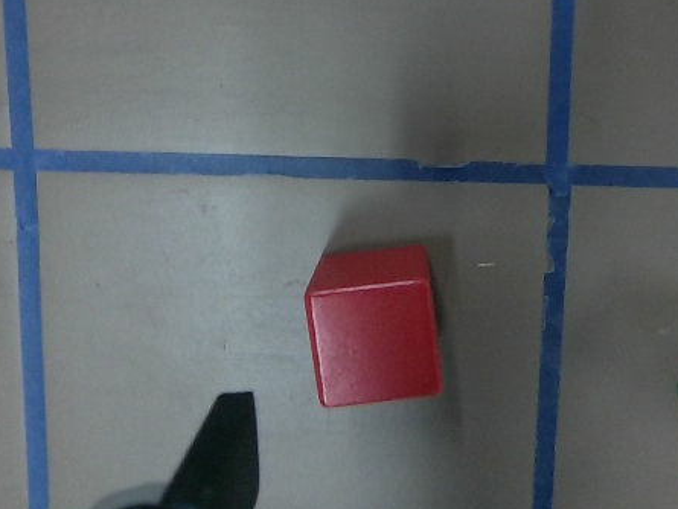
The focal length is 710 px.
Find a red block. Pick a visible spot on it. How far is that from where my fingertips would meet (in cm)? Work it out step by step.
Where the fingertips would meet: pixel (465, 405), depth ≈ 16.0 cm
Red block: pixel (367, 297), depth ≈ 27.2 cm
Forward = object depth - fingertip depth = 27.2 - 16.0 = 11.2 cm
Right of the fingertips ≈ -2.9 cm
Down from the fingertips ≈ -0.1 cm
Total distance = √(forward² + right² + down²) = √(11.2² + (-2.9)² + (-0.1)²) = 11.6 cm
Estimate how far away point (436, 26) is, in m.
0.31
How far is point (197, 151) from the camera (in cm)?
31.3
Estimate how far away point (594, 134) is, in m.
0.31
